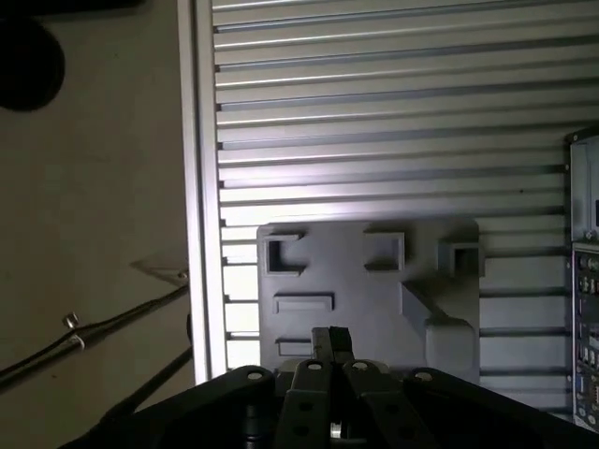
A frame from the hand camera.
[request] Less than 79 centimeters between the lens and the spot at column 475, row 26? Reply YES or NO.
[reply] YES
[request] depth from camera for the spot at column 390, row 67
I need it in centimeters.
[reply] About 36.2 centimeters
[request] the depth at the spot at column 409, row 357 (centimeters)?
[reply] About 36.5 centimeters
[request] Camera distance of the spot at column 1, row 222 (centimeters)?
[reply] About 127.7 centimeters
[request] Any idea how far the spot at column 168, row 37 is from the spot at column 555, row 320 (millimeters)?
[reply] About 1276 millimeters
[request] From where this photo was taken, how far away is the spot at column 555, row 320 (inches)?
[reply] About 14.1 inches
